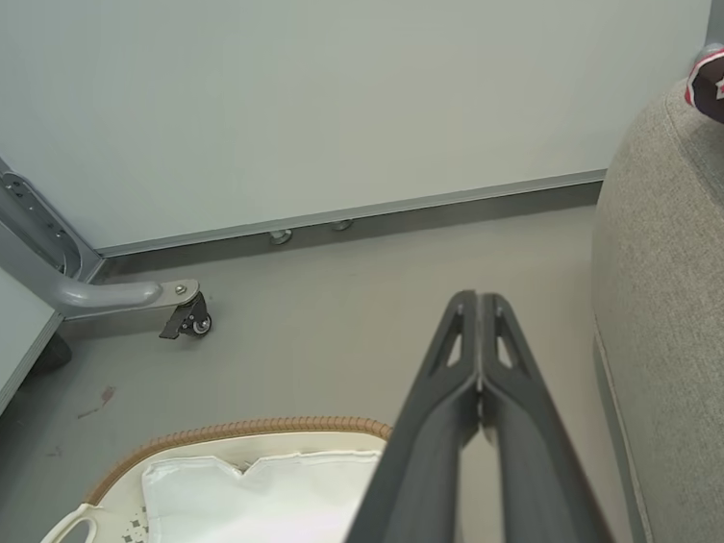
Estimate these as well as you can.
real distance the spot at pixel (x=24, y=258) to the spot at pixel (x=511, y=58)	677 mm.
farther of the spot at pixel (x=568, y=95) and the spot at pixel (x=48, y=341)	The spot at pixel (x=48, y=341).
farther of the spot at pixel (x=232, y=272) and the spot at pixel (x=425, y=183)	The spot at pixel (x=232, y=272).
